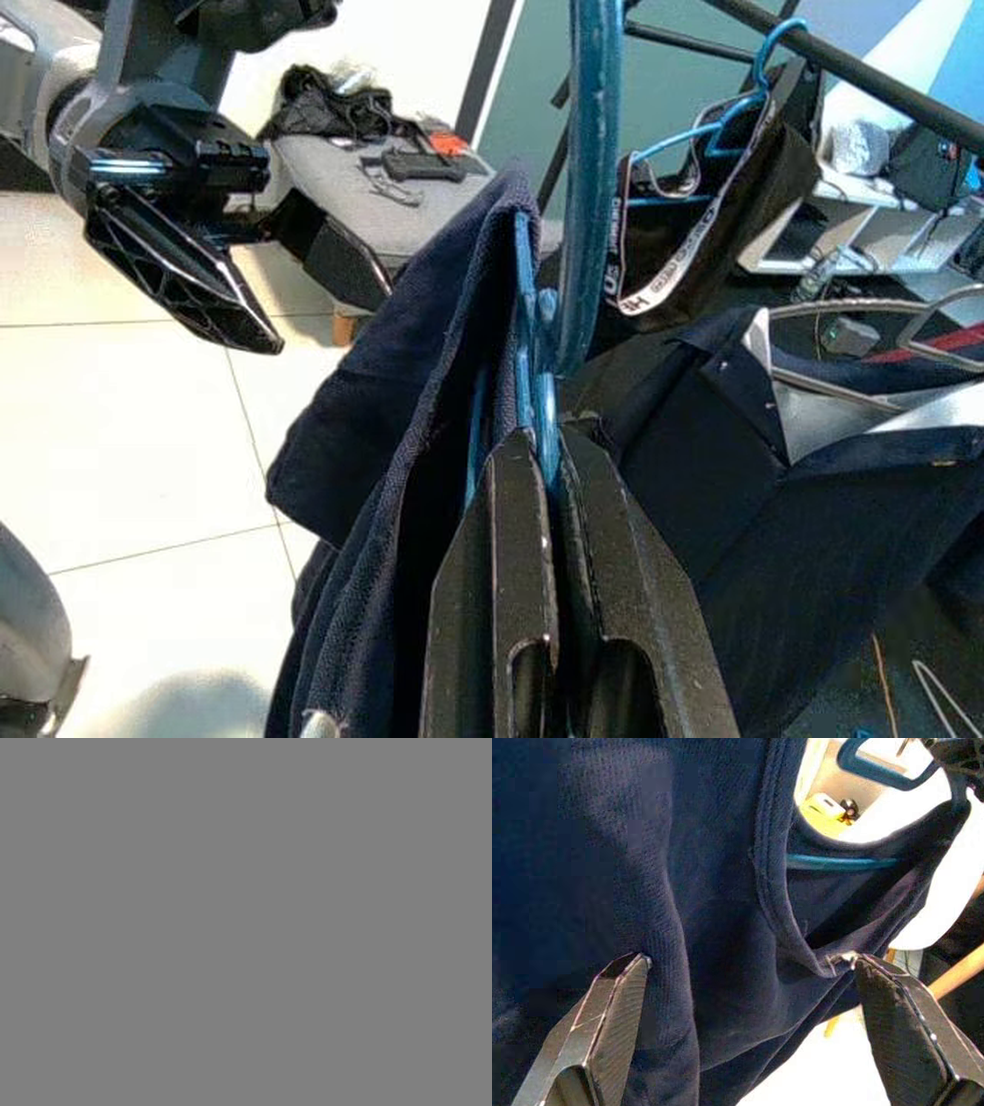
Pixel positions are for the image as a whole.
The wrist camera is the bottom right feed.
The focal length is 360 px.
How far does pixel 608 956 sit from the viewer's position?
0.347ft

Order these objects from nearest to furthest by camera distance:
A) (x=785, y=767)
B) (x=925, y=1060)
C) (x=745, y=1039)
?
(x=925, y=1060) < (x=785, y=767) < (x=745, y=1039)

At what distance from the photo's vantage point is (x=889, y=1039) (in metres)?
0.086

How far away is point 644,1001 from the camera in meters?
0.111

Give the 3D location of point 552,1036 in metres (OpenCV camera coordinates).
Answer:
(-0.038, 0.024, 0.071)

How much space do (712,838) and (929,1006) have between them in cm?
8.1

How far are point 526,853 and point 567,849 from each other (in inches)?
0.46

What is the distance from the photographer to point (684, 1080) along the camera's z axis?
15.3 cm

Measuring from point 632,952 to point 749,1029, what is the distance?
111 mm

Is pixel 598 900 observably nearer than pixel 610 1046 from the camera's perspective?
No

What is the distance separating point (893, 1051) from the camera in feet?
0.276

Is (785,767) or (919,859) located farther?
(919,859)

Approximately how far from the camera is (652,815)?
94 mm

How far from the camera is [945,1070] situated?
67mm

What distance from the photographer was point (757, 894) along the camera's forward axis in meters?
0.143

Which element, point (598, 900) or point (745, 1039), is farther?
point (745, 1039)

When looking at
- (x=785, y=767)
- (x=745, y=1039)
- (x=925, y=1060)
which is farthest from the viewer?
(x=745, y=1039)

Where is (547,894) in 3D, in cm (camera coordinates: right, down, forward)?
(-5.8, -0.8, 10.5)

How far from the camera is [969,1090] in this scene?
0.066 m

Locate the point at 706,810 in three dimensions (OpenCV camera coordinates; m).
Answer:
(-0.010, -0.036, 0.112)

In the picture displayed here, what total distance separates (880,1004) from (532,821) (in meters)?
0.103

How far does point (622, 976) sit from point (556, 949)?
0.042 metres

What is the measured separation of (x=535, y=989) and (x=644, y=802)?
0.224ft
